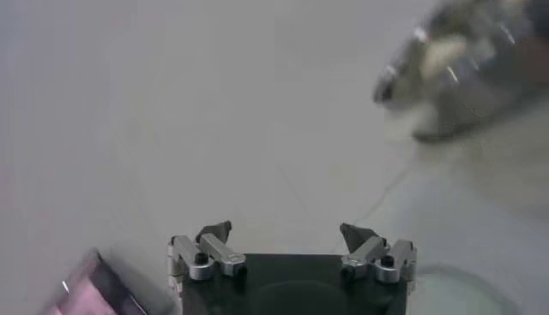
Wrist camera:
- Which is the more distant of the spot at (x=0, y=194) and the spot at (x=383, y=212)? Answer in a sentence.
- The spot at (x=0, y=194) sits farther back.
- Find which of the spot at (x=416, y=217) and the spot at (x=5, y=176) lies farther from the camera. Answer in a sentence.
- The spot at (x=5, y=176), it's more distant.
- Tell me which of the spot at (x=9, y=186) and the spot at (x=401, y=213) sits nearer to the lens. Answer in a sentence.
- The spot at (x=401, y=213) is in front.
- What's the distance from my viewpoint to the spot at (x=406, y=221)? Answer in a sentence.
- It's roughly 363 mm from the lens.
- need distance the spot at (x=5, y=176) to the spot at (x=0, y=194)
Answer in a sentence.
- I'd say 37 mm.
